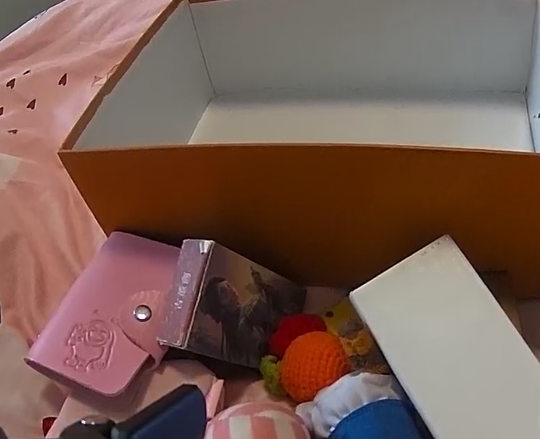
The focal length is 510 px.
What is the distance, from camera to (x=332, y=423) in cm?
23.3

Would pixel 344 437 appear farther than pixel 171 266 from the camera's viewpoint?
No

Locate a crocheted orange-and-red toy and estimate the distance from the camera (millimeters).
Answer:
[312,355], 269 millimeters

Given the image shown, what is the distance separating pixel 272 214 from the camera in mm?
281

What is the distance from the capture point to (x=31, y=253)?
1.209ft

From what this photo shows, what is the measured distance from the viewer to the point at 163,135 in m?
0.415

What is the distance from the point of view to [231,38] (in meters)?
0.446

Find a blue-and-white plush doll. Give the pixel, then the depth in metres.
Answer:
(365, 432), 0.217 metres

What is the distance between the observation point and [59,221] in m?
0.399

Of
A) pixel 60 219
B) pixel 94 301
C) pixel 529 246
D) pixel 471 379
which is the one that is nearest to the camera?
pixel 471 379

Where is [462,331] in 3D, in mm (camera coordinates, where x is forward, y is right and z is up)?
(223, 87, -51)

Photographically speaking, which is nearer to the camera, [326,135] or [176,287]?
[176,287]

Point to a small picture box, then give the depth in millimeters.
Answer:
(236,310), 277 millimeters

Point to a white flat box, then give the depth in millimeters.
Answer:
(466, 373), 214 millimeters

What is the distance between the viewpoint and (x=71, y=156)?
0.285 meters

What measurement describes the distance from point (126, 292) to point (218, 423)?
3.87 inches

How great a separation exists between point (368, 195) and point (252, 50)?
0.823 ft

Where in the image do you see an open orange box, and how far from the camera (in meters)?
(344,209), 0.263 meters

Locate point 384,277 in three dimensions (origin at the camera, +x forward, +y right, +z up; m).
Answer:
(0.249, 0.055, -0.028)

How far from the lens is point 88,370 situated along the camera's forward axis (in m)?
0.256

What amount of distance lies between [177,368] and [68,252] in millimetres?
158

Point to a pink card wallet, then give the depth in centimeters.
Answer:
(103,338), 27.0 centimeters

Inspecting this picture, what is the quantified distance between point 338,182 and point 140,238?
135mm
